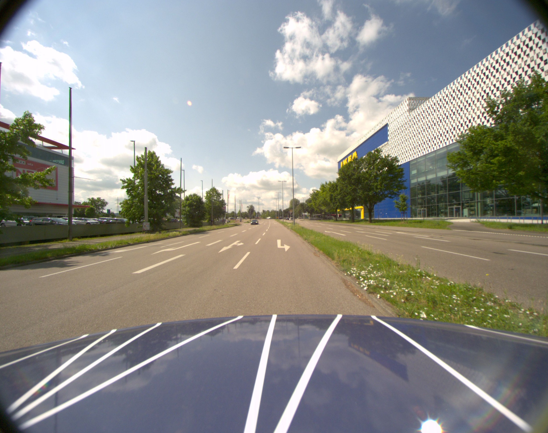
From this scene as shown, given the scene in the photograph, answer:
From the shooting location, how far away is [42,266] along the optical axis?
311 inches

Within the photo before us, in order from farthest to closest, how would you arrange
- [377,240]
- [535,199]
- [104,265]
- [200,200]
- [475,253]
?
[200,200] → [535,199] → [377,240] → [475,253] → [104,265]

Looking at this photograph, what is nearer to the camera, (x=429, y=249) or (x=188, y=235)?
(x=429, y=249)

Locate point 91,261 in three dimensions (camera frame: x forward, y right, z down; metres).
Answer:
(8.60, -8.23, 1.90)

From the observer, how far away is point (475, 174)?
72.8 ft

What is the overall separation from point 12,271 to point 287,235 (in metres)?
15.3

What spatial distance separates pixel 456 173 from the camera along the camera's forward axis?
2257cm

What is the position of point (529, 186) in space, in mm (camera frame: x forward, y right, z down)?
(18094, 23920, -3021)

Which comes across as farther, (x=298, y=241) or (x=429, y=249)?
(x=298, y=241)

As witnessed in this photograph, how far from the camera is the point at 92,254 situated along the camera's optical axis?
10.2 m

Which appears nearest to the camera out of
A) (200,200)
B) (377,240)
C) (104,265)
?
(104,265)

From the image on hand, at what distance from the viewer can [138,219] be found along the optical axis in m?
24.2

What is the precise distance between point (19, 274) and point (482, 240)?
79.4 ft

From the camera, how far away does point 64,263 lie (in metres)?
8.29

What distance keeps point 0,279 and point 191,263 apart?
5.66 meters

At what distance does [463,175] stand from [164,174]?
112 feet

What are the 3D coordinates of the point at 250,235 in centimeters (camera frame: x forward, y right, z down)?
(1887, -238, 166)

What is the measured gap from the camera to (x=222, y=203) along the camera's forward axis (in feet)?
164

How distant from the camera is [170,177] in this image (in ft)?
84.5

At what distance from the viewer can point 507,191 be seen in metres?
19.5

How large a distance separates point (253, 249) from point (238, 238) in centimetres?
665

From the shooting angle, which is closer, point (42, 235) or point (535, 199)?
point (42, 235)

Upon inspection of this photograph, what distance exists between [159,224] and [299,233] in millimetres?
19903
